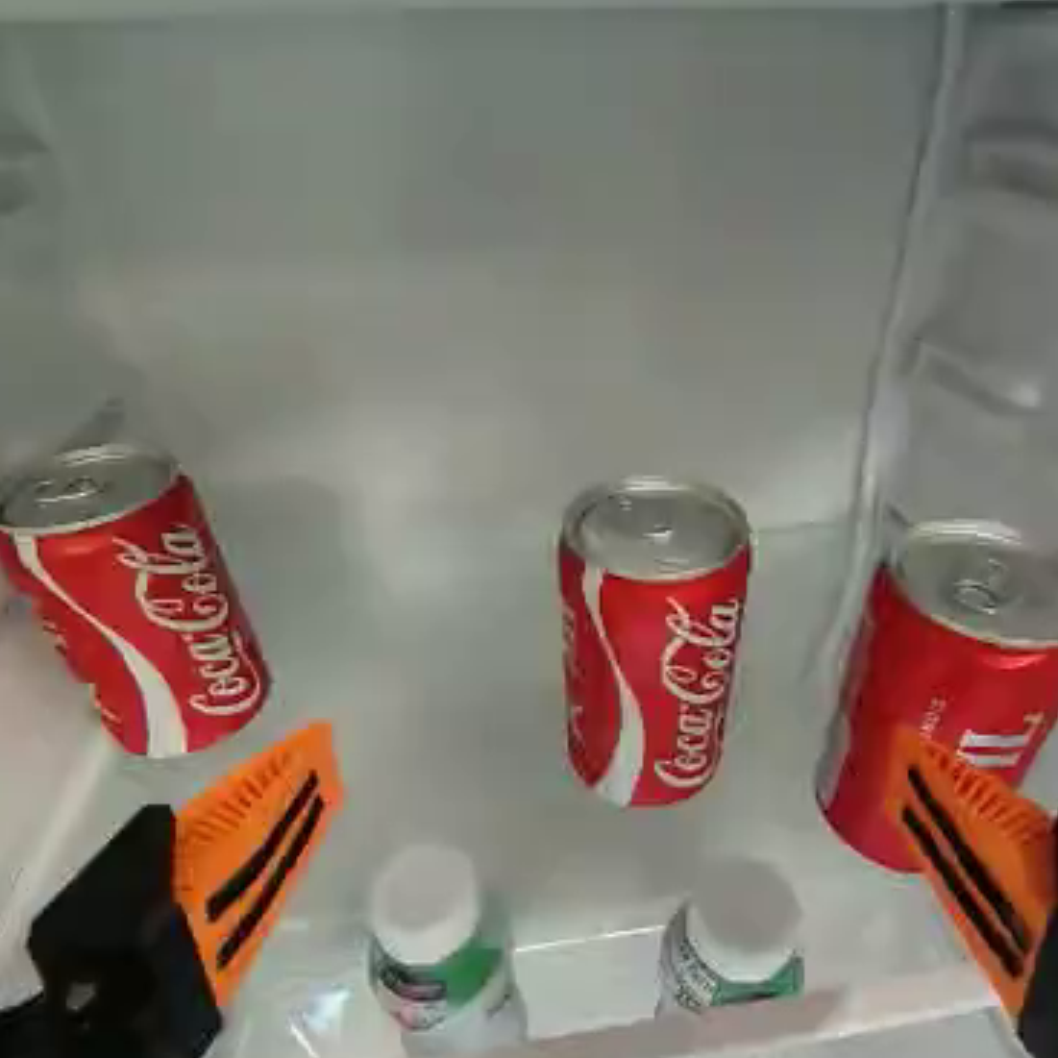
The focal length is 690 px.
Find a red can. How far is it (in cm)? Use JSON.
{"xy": [652, 647], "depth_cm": 20.3}
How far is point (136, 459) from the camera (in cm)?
23.3
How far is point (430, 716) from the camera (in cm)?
41.5
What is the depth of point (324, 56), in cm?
25.4
